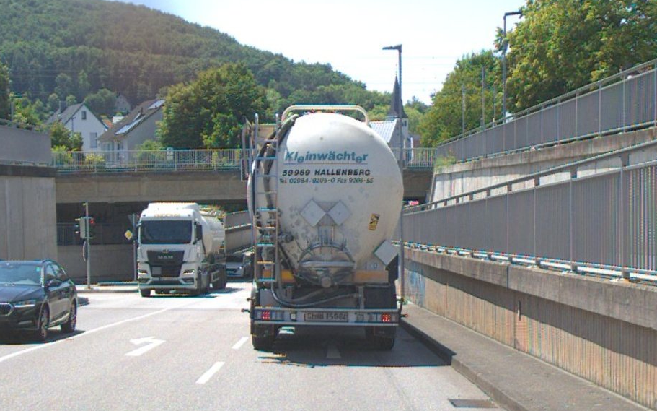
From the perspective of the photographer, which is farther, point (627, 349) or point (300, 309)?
point (300, 309)

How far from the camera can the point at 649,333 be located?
35.8ft

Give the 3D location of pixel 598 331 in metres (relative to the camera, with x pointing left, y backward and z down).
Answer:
(-3.03, -12.98, 1.34)

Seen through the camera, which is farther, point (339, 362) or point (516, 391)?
point (339, 362)

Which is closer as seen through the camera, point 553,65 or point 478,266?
point 478,266

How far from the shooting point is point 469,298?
24098 mm

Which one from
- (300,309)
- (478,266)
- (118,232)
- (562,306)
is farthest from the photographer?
(118,232)

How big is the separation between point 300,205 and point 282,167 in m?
0.65

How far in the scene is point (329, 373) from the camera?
16.1m

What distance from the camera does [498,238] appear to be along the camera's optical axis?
20.7 m

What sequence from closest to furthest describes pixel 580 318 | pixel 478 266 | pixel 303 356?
1. pixel 580 318
2. pixel 303 356
3. pixel 478 266

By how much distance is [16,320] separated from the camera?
2164cm

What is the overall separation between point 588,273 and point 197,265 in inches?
1450

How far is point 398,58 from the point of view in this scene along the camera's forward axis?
3866 cm

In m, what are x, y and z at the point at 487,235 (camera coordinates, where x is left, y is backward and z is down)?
(-3.02, -22.02, 0.54)

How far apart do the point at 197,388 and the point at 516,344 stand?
20.7 ft

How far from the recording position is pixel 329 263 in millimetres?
17512

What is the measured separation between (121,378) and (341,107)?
5.81 m

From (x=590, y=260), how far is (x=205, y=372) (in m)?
5.55

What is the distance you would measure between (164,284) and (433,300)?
20275mm

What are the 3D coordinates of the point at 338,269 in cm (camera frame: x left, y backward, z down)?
(-15, -1797, 95)

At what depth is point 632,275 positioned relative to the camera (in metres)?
12.0

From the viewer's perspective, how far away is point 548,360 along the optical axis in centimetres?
1575
